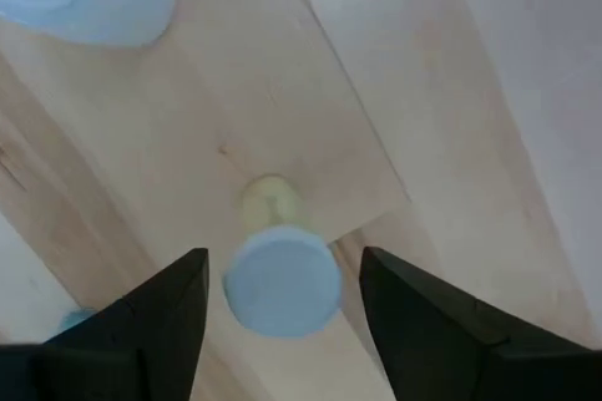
Question: If your gaze crosses the photo side to side and lands on the pale bluish bottle seen at (107, 8) later than the large pale blue cap seen at (284, 274), which edge is it heading toward, left or right?
Answer: left

Question: Sweeping the pale bluish bottle seen at (107, 8) closer to the large pale blue cap seen at (284, 274): fingers go on which side of the pale bluish bottle seen at (107, 8), left or right, in the camera view?
Answer: left

Question: A caption banner slides in from one edge of the photo. From which edge, top or bottom, must it come to cover the large pale blue cap seen at (284, 274) before the pale bluish bottle seen at (107, 8)?
Answer: bottom

